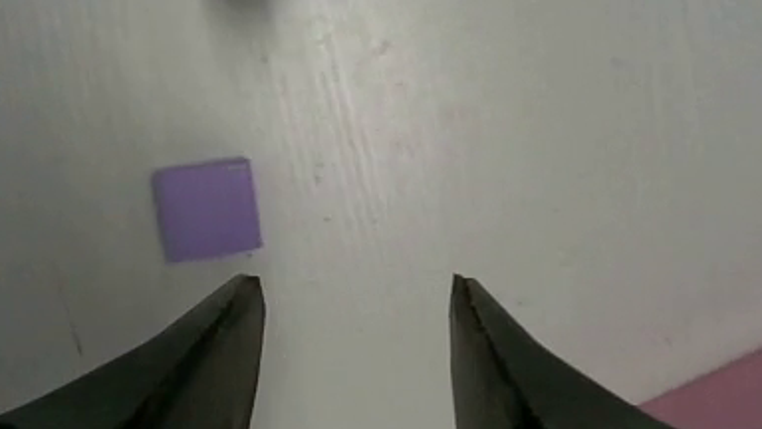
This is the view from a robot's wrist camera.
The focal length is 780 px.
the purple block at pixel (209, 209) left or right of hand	Left.
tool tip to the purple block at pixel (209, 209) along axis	75 mm.
